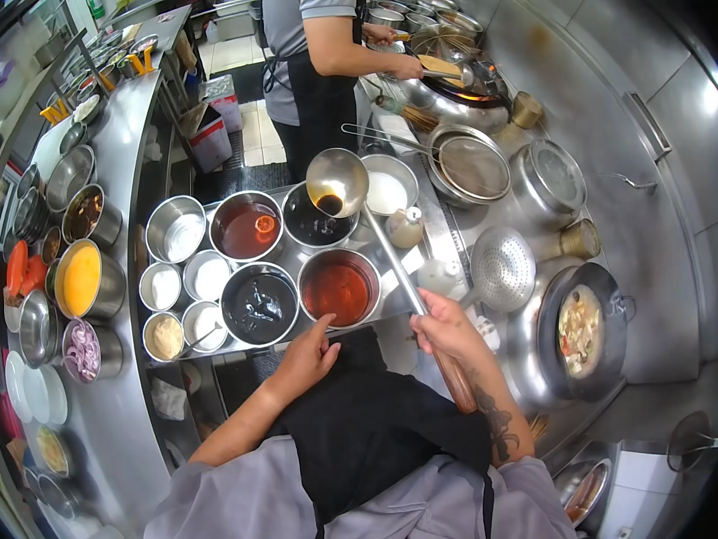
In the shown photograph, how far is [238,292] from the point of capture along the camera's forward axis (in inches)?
23.53

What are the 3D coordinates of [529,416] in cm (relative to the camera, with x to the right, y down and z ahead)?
(61.5, 51.9, 74.9)

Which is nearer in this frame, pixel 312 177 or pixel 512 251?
pixel 312 177

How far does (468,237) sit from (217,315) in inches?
30.55

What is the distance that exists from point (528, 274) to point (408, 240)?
1.635 feet

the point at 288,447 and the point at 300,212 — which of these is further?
the point at 300,212

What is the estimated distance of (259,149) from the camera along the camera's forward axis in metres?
1.588

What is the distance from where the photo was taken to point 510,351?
779 mm

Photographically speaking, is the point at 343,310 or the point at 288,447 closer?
the point at 288,447

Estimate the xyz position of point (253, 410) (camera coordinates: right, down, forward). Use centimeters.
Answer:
(-15.8, 21.7, 36.4)

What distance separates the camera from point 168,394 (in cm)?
73.0

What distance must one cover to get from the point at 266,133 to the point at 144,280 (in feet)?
4.685

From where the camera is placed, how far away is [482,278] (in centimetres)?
79.1

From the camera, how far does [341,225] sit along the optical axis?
28.05 inches

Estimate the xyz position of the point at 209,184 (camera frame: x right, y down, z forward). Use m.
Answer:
(-0.945, -0.542, 1.527)

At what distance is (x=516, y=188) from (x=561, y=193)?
186 mm

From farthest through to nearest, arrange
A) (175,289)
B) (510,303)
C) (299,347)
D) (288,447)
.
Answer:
1. (510,303)
2. (175,289)
3. (299,347)
4. (288,447)

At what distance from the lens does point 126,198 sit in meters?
0.572

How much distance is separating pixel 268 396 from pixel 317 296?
31.7 cm

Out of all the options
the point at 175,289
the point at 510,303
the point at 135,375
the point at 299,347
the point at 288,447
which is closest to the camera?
the point at 288,447

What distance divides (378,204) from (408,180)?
0.107 m

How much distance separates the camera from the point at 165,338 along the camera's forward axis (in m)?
0.562

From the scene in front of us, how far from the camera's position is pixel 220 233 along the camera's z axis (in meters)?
0.620
